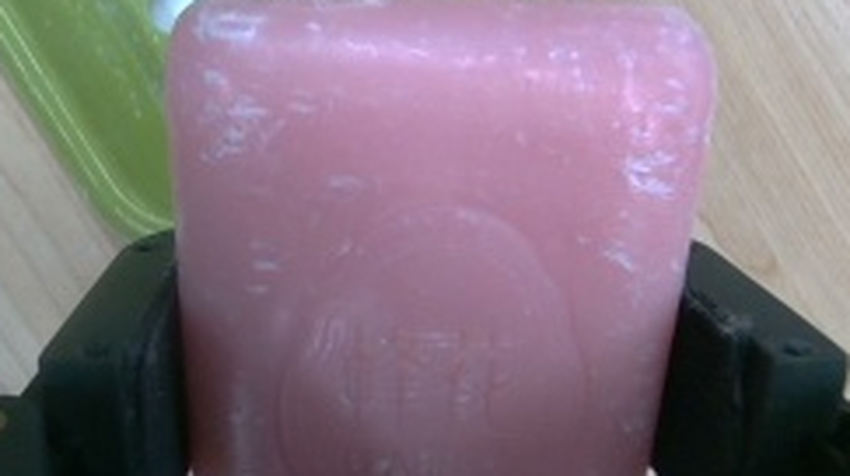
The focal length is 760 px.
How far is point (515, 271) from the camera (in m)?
0.07
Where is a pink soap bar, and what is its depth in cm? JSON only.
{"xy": [435, 148], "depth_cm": 6.2}
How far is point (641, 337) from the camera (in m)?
0.07
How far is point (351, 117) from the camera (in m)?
0.06
